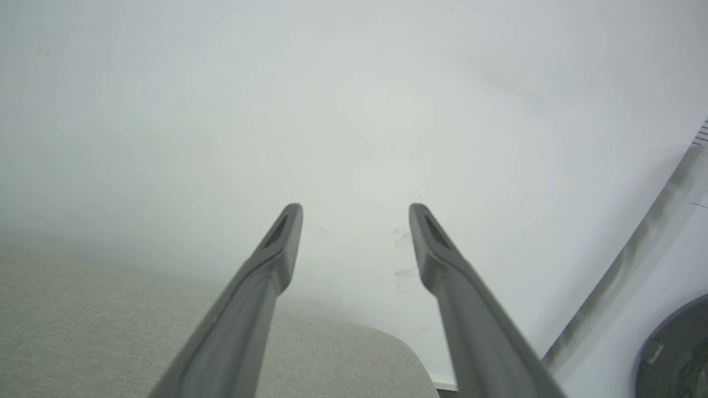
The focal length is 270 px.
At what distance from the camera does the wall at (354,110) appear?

49.3 centimeters

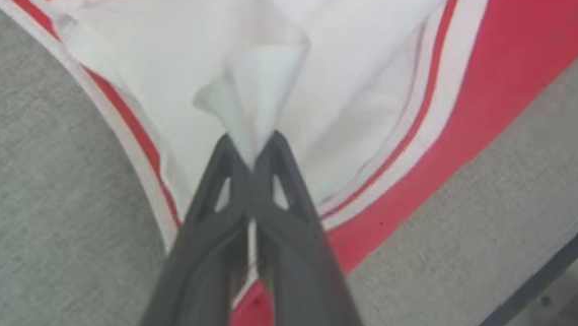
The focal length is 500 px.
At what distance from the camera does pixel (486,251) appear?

21.6 centimeters

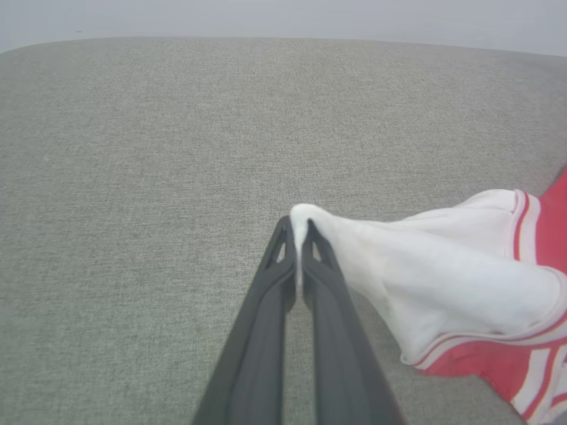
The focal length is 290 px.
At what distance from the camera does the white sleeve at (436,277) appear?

10.0 centimeters

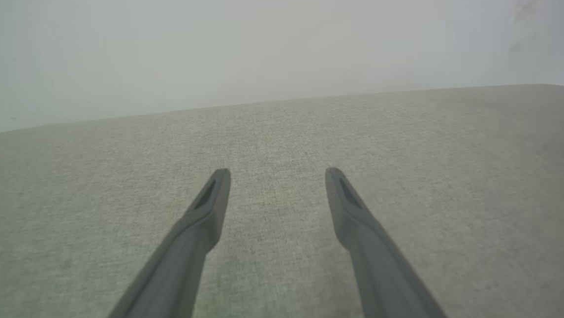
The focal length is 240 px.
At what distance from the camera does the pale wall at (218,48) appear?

44.4 centimeters

